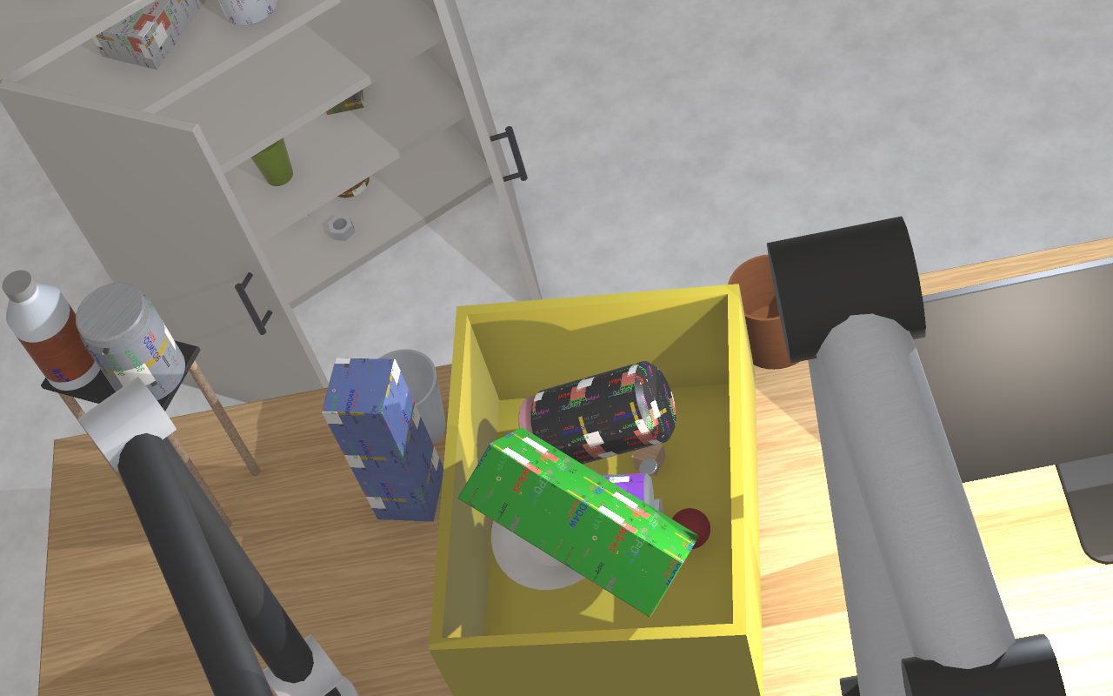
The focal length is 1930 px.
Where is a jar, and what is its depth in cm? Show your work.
Pixel: (129, 339)
Edges: (95, 289), (165, 395)
Apparent size = sqrt((165 - 95)^2 + (395 - 289)^2) = 127 px
Physical size ≈ 12.9 cm
Depth = focal length * physical size / apparent size = 1930 * 12.9 / 127 = 196.0 cm
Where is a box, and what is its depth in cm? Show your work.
Pixel: (383, 438)
Edges: (345, 457), (422, 422)
Apparent size = sqrt((422 - 345)^2 + (457 - 422)^2) = 85 px
Physical size ≈ 9.0 cm
Depth = focal length * physical size / apparent size = 1930 * 9.0 / 85 = 204.4 cm
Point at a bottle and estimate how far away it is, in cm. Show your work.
Pixel: (48, 331)
Edges: (24, 346), (73, 311)
Apparent size = sqrt((73 - 24)^2 + (346 - 311)^2) = 60 px
Physical size ≈ 5.9 cm
Depth = focal length * physical size / apparent size = 1930 * 5.9 / 60 = 189.8 cm
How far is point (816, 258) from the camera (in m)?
1.321
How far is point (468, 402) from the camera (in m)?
2.011
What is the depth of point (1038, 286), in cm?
166.5
